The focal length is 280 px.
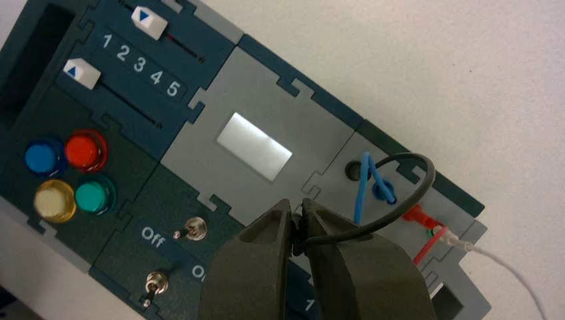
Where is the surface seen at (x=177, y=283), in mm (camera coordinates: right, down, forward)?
(-78, 94, 213)

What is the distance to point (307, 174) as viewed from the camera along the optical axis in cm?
19.8

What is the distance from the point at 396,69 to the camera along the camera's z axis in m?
0.264

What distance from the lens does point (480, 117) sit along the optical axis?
0.262 meters

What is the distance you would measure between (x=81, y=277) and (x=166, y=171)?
0.709 ft

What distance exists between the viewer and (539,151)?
0.851 feet

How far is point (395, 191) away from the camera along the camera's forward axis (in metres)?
0.192

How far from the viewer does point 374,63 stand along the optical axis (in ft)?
0.870

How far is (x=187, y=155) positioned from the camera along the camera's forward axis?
0.204 m

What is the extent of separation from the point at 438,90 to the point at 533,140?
9.8 cm

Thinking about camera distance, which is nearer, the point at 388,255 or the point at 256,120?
the point at 388,255

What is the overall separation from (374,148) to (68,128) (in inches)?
8.77

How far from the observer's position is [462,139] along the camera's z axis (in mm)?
266

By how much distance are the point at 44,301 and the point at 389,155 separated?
0.404 metres

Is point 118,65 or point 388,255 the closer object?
point 388,255

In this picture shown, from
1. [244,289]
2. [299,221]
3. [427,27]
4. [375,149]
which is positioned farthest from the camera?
[427,27]

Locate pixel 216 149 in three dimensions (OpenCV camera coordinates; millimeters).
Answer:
(-46, -7, 202)

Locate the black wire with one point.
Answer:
[416, 193]
